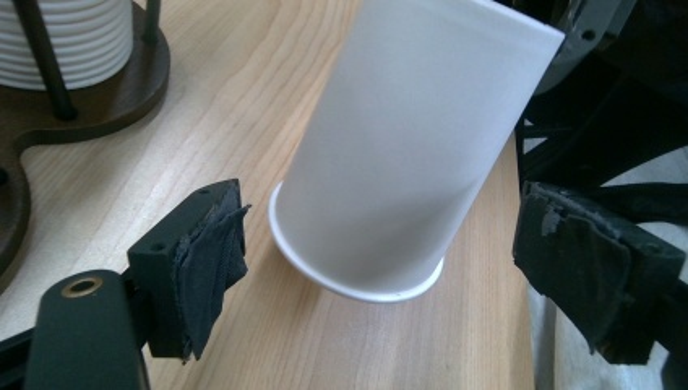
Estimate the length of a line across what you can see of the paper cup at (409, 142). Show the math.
Actual span ≈ 5.9 cm
Edges: (321, 99), (482, 179)
Span in pixels = √((482 - 321)² + (179 - 99)²) = 180 px
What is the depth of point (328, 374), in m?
0.160
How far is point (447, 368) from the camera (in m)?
0.188
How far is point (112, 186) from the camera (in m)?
0.157
